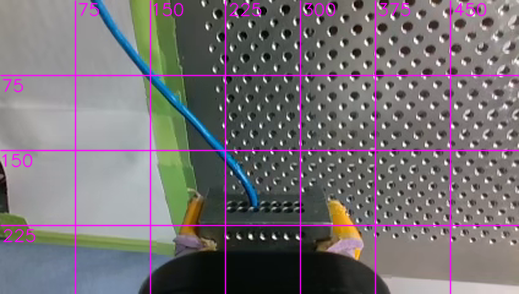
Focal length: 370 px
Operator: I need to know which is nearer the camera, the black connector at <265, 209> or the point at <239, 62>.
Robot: The closer one is the black connector at <265, 209>.
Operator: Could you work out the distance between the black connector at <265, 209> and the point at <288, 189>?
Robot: Roughly 30.0cm in a straight line.
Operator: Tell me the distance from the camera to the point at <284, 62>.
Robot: Depth: 33.9cm.
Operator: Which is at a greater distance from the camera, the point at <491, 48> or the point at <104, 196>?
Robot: I'd go with the point at <104, 196>.
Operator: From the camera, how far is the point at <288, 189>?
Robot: I'd estimate 41.5cm.
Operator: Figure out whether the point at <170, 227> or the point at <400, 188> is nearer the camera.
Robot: Should be the point at <400, 188>.
